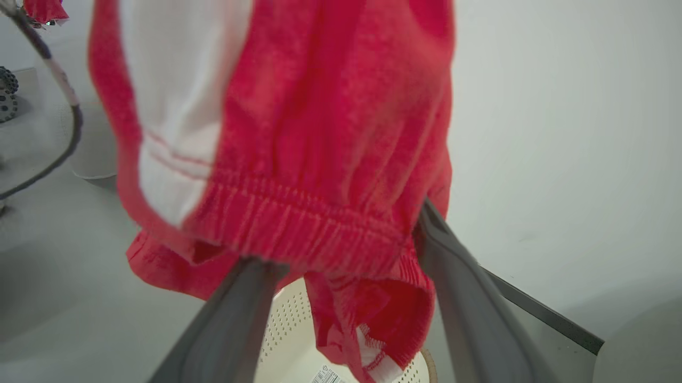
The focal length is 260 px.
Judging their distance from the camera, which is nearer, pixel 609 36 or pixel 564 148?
pixel 609 36

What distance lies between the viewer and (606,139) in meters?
0.355

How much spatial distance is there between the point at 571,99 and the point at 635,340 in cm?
42.6

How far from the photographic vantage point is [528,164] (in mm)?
443

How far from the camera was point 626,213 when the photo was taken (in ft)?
1.205

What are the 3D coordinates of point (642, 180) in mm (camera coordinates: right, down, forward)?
(403, -12, 340)

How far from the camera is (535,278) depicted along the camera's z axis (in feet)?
1.692

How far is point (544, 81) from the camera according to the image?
0.382 m

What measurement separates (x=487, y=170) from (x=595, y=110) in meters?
0.183

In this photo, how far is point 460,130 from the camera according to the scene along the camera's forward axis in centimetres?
50.9

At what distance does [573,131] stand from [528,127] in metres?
0.059

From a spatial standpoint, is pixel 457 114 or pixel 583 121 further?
pixel 457 114

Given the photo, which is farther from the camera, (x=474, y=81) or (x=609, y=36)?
(x=474, y=81)

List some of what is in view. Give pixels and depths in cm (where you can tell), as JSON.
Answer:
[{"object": "red garment", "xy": [299, 132]}, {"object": "basket", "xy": [288, 340], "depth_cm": 47.0}]

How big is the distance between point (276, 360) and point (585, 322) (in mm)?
575

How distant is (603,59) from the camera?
0.325m

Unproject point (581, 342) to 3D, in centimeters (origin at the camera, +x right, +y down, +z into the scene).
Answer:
(46.0, 30.3, 49.4)

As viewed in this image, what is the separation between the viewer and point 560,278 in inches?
18.85
